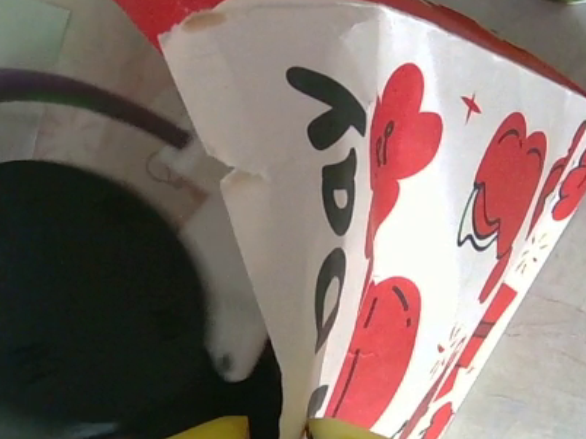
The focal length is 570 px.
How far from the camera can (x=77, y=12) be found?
16.9 cm

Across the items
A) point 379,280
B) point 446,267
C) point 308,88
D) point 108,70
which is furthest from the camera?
point 108,70

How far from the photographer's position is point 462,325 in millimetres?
194

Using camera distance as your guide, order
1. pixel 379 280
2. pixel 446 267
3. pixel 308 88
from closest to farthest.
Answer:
1. pixel 308 88
2. pixel 379 280
3. pixel 446 267

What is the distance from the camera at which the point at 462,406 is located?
322mm

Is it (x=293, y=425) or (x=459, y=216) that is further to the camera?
(x=459, y=216)

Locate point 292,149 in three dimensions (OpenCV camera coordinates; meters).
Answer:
(0.000, -0.010, 0.080)

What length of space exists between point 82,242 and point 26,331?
2.1 centimetres

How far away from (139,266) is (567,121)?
6.25 inches

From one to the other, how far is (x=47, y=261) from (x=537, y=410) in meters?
0.277

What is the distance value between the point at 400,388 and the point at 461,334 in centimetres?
4.3

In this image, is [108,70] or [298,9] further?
[108,70]

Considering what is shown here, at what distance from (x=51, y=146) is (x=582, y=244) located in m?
0.244

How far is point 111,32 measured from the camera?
0.586 feet

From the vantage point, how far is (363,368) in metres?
0.145

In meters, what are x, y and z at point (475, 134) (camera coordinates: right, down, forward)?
(0.044, -0.020, 0.140)

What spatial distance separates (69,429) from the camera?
3.45 inches

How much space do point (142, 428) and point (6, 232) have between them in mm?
42

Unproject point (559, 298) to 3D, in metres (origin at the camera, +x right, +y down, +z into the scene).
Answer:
(0.133, 0.039, 0.290)

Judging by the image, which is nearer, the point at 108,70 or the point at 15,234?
the point at 15,234

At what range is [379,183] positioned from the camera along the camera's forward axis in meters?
0.112

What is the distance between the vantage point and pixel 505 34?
0.986ft

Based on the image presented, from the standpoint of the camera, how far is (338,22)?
88 millimetres
